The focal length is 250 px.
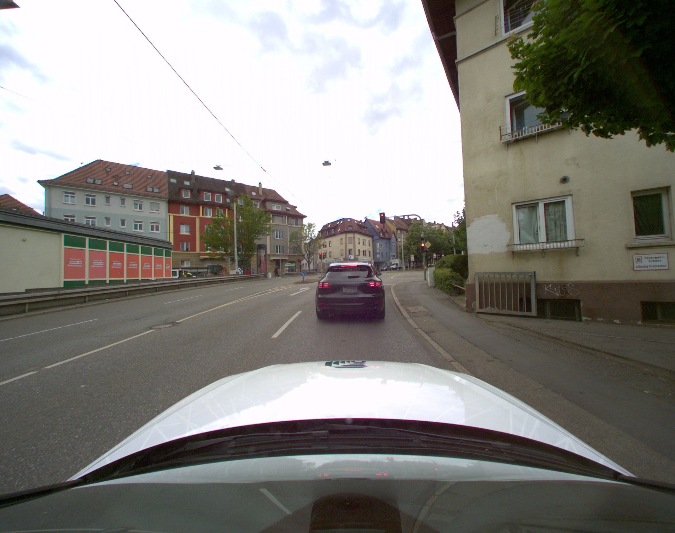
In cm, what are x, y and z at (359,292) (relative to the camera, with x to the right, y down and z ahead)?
(45, 70, 658)

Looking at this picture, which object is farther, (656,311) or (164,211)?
(164,211)

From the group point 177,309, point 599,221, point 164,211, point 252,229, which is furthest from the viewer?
point 164,211

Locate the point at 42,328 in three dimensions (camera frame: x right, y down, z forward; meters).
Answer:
(-8.35, 1.73, 7.03)

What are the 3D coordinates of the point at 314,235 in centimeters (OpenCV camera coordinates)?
(-561, -573, 5056)

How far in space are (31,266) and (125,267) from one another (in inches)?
187

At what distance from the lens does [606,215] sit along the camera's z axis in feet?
19.1

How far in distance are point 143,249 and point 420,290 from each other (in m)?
18.2

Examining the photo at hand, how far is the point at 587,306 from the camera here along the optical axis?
19.3 feet

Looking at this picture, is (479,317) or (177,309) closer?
(479,317)

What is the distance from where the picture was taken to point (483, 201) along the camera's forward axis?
23.7ft

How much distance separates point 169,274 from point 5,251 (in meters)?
9.93

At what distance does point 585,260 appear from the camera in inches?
236

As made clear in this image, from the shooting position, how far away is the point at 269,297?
12363 millimetres

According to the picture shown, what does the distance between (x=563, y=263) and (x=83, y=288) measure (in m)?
17.7

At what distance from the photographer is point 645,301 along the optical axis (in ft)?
17.8

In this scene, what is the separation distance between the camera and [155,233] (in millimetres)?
42877

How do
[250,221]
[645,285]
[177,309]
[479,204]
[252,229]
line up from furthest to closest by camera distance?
[252,229]
[250,221]
[177,309]
[479,204]
[645,285]

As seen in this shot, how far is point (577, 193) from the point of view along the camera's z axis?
6100 millimetres

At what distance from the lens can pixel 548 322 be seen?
5.82 meters

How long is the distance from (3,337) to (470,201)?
1247 centimetres

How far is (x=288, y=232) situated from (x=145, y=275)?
135 ft

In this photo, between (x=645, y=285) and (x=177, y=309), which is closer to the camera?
(x=645, y=285)
